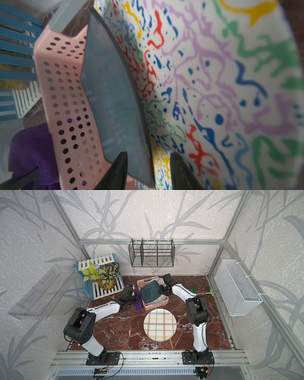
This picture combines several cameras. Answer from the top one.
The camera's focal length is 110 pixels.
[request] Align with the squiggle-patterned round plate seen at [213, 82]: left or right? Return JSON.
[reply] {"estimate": "right"}
